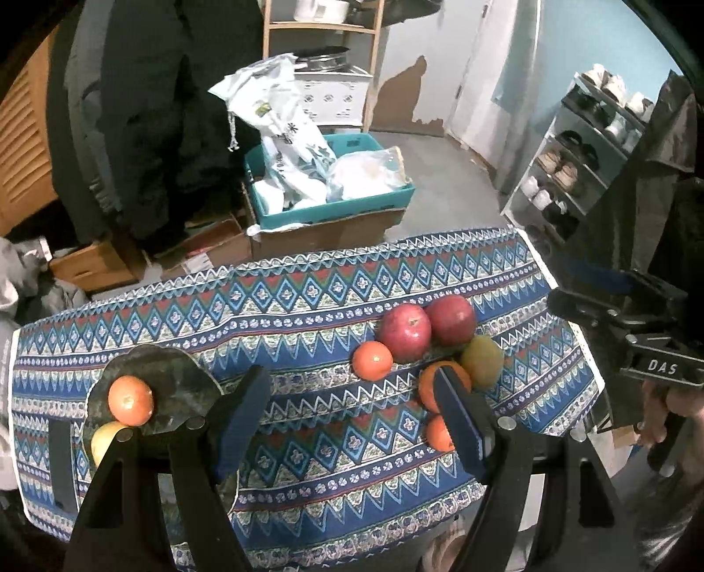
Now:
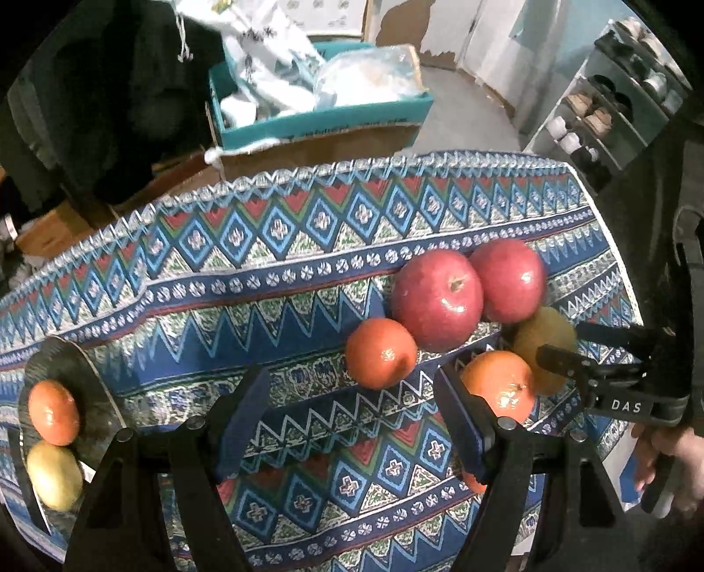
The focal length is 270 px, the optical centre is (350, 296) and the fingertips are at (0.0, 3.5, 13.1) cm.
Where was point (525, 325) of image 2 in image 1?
[464, 348]
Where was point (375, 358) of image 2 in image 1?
[369, 362]
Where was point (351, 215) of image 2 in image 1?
[355, 284]
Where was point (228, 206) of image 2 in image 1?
[280, 275]
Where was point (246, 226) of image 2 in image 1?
[293, 288]
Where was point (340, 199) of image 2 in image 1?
[348, 274]
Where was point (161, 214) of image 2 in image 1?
[236, 275]
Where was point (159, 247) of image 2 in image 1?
[238, 296]
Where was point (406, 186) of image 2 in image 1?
[389, 265]
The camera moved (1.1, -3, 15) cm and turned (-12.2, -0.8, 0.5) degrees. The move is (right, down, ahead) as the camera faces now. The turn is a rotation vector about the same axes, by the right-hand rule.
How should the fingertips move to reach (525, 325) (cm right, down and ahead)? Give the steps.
In image 1: (464, 348)
Lens distortion: too large to triangulate
Estimated depth ≈ 19.6 cm
Right of the camera ≈ 15.0 cm
Down from the camera ≈ 2.5 cm
Offset = (right, down, depth) − fingertips = (15.0, 2.5, 19.6) − (0.0, 3.5, 13.1) = (15.0, -1.0, 6.5) cm
If I closed now, would that point be between the fingertips? no
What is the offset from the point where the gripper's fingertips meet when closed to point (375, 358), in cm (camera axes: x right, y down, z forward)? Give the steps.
In image 1: (369, 362)
Lens distortion: small
With the camera's turn undone = (369, 362) rotated by (12.2, 0.8, -0.5) degrees = (373, 303)
Shift in y = 303 − 358 = -55 px
Pixels from centre = 303 − 296 = 7 px
Depth = (focal length × move down − pixels from centre × move ahead) / shift = (270 × (-3) − 7 × 15) / (-55) = (-810 − 105) / (-55) = -915 / (-55) = 16.6 cm
Right of the camera = (x − centre x) × depth / focal length = (375 − 350) × 16.6 / 270 = 1.5 cm
Down from the camera = (y − centre y) × depth / focal length = (358 − 296) × 16.6 / 270 = 3.8 cm
Offset = (right, down, depth) − fingertips = (1.5, 3.8, 16.6) − (0.0, 3.5, 13.1) = (1.5, 0.3, 3.5) cm
If I closed now, would that point be between the fingertips? no
